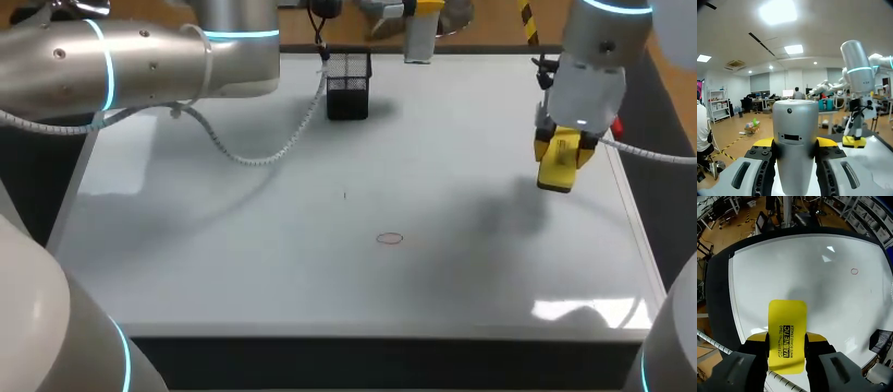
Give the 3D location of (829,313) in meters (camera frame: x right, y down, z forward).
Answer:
(0.089, 0.049, 0.202)

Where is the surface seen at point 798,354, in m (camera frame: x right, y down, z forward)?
(0.006, 0.072, 0.084)

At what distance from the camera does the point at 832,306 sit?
8.07 inches

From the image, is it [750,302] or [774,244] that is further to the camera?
[774,244]

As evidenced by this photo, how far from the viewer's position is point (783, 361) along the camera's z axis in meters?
0.079

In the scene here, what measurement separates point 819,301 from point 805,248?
0.493 ft

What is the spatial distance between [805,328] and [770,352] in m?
0.051

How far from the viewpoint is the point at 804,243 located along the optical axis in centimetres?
22.6

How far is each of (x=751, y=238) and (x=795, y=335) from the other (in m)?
0.306

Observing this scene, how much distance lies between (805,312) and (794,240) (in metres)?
0.224

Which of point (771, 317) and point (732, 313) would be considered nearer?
point (771, 317)

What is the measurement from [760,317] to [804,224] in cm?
111.7

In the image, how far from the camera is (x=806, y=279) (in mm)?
209

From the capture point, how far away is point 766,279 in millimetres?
200

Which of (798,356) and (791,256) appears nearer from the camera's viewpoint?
(798,356)

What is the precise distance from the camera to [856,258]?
0.792ft

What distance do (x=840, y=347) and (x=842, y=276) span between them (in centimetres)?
20.7

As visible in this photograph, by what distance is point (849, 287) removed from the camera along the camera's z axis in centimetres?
21.9

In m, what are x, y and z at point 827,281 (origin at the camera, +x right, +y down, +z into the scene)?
(0.084, -0.034, 0.214)

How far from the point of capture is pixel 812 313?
0.198 meters

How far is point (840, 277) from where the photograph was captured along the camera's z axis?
0.220 meters
